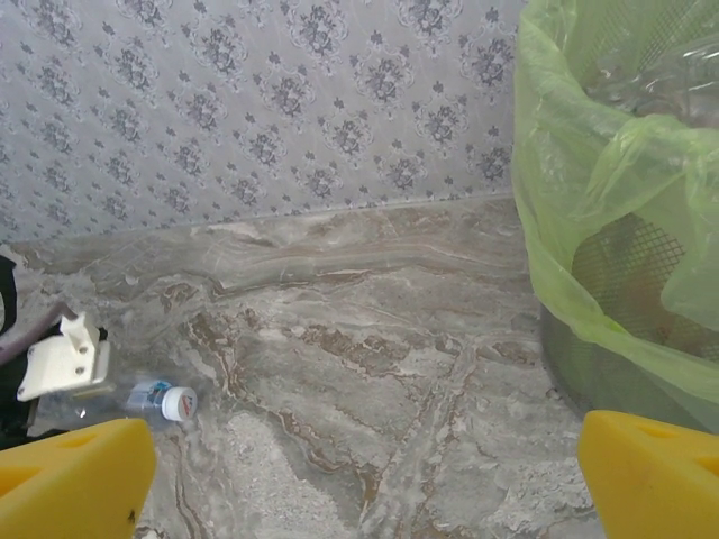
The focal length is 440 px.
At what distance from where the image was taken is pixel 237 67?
1.628 feet

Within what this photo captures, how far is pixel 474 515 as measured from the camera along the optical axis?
0.334 m

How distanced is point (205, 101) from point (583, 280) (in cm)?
48.4

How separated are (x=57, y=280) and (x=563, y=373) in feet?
2.301

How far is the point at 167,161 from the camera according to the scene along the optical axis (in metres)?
0.610

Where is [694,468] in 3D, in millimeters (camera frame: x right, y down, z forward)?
(50, 30, 65)

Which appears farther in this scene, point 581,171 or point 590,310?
point 590,310

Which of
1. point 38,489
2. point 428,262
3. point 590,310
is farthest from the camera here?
point 428,262

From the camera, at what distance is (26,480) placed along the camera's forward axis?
6.7 centimetres

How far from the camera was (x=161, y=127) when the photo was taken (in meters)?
0.569

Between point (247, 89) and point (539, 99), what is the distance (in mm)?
409

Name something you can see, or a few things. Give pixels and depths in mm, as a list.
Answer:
- bin (584,225): 186 mm

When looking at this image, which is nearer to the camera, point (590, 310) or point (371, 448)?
point (590, 310)

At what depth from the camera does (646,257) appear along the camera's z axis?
169mm

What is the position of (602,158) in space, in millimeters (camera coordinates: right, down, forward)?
(90, -41, 162)

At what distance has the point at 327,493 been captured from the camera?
0.370 metres

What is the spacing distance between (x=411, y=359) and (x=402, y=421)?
0.063 meters

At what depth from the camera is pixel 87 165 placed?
2.078 feet
